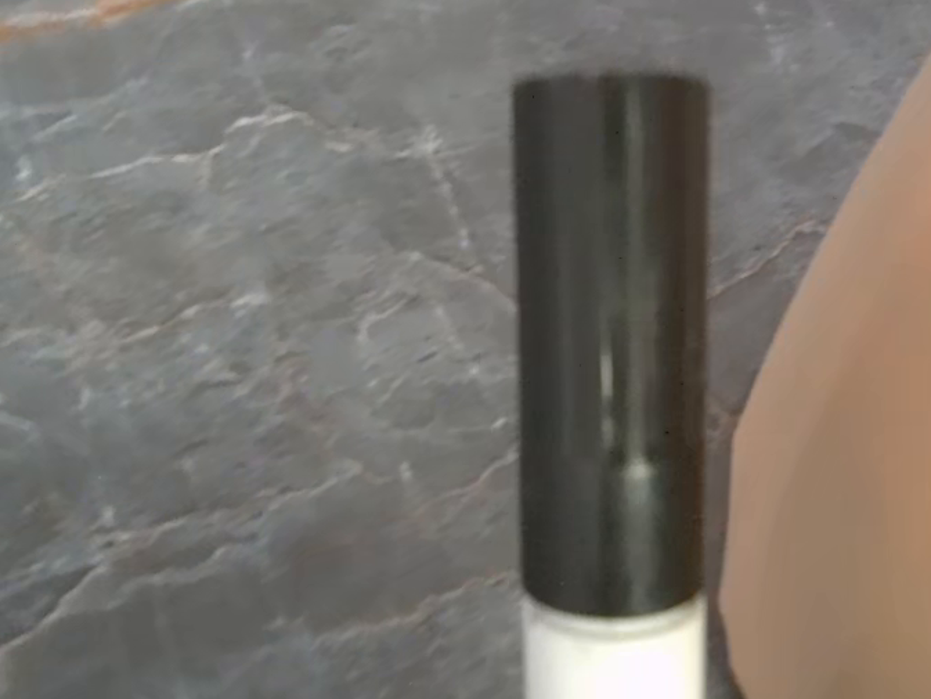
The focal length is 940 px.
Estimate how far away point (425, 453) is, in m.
0.147
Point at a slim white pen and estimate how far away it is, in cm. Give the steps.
Pixel: (606, 137)
Opposite edges: (524, 652), (704, 652)
Span in pixels = 704 − 524 = 180 px
Actual span ≈ 1.2 cm
Depth = focal length × actual span ÷ span in pixels = 940 × 1.2 ÷ 180 = 6.3 cm
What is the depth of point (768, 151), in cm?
17.7
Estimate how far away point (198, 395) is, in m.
0.143
